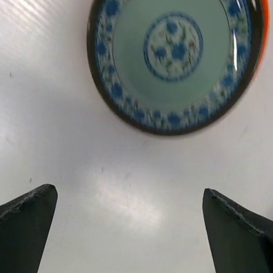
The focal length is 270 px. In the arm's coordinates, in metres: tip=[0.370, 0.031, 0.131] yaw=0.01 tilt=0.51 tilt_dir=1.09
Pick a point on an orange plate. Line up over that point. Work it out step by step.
Orange plate: pixel (266, 29)
Spot straight below the gripper: (100, 128)
Offset right in the picture ≈ 0.145 m
Offset up in the picture ≈ 0.087 m
Picture right, in the arm's axes = (cos(yaw), sin(yaw)) = (cos(0.01), sin(0.01)) = (1.000, 0.010)
Picture up, in the arm's axes = (-sin(yaw), cos(yaw)) = (-0.010, 1.000)
Move = offset right * picture right + offset up * picture up = 0.145 * (1.000, 0.010) + 0.087 * (-0.010, 1.000) = (0.144, 0.088) m
New position = tip + move = (0.370, 0.031) + (0.144, 0.088) = (0.514, 0.119) m
Length of the move = sqrt(0.144^2 + 0.088^2) = 0.169 m
Already lined up (within 0.02 m)? 0.169 >= 0.02, so no
